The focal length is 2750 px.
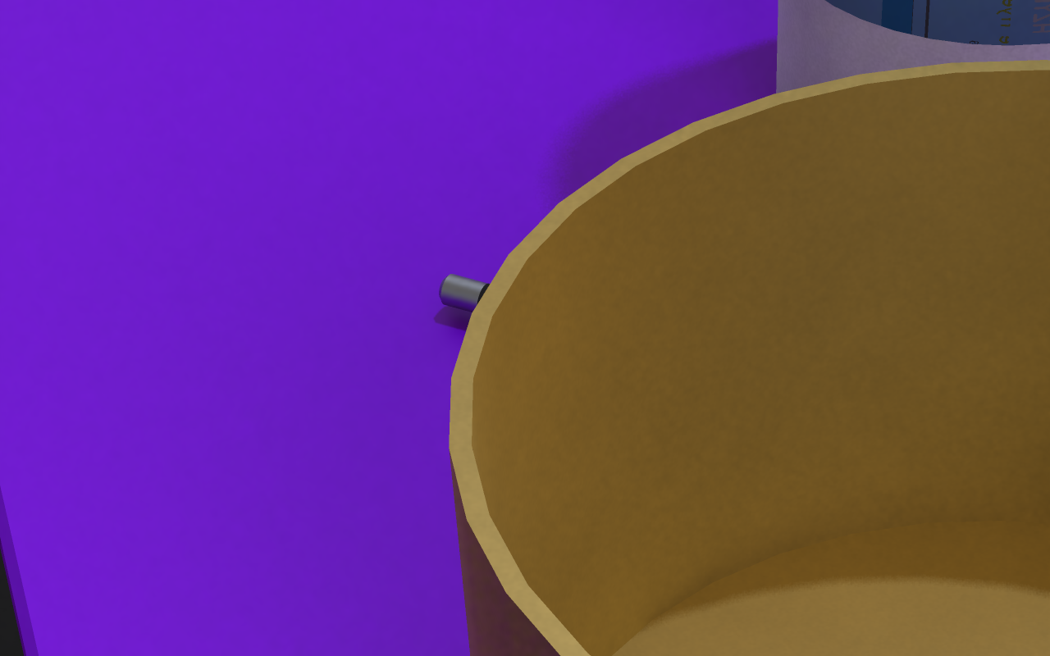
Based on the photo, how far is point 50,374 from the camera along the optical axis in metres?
0.533

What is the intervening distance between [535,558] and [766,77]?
0.217 meters

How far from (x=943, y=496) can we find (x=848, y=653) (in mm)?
38

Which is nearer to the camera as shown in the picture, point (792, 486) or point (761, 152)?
point (761, 152)

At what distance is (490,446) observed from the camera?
1.271 feet

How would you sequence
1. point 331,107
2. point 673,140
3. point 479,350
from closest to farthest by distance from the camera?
1. point 479,350
2. point 673,140
3. point 331,107

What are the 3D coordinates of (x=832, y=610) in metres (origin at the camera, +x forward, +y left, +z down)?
(0.466, -0.052, 0.048)

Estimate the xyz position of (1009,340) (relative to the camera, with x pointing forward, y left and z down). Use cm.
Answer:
(46.0, -8.1, 0.2)

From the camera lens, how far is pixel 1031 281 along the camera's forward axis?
1.486 feet

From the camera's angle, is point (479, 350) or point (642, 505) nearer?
point (479, 350)

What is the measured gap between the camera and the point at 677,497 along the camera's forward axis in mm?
455

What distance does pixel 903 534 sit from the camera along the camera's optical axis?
0.481m

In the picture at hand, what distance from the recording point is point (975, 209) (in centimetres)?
44.5

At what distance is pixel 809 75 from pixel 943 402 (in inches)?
4.92

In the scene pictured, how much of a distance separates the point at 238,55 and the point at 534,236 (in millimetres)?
242

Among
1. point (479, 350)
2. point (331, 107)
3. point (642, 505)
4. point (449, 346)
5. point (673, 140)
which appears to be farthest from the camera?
point (331, 107)

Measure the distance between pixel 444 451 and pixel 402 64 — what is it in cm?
13.9

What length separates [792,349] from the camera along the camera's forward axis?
453 millimetres

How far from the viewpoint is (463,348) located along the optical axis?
37.8 cm

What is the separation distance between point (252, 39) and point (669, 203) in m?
0.232

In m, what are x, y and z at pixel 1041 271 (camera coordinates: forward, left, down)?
(0.451, -0.085, -0.009)

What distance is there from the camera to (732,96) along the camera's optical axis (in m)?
0.605
